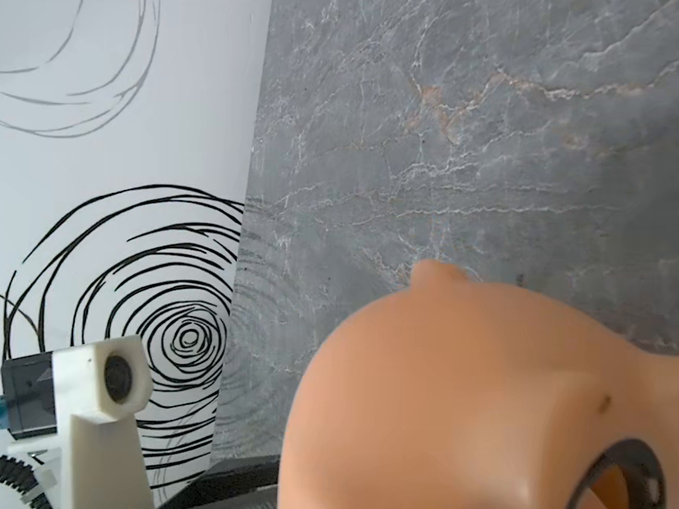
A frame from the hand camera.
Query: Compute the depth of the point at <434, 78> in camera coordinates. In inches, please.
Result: Approximately 10.2in
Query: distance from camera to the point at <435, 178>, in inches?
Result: Approximately 9.8in
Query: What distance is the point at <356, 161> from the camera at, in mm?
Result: Approximately 321mm
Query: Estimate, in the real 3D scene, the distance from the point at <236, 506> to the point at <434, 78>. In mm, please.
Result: Approximately 198mm
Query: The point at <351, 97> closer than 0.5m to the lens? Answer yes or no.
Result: Yes
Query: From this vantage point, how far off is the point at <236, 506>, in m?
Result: Approximately 0.184m
